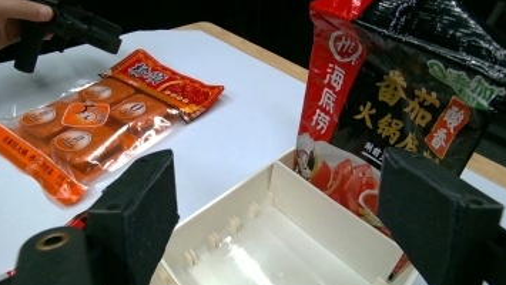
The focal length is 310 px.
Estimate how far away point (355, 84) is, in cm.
22.5
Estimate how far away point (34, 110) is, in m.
0.372
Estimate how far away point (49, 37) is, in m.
0.413
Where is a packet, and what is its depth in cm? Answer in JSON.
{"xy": [415, 73], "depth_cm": 17.8}
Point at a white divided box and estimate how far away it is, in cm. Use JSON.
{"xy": [274, 255], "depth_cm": 27.5}
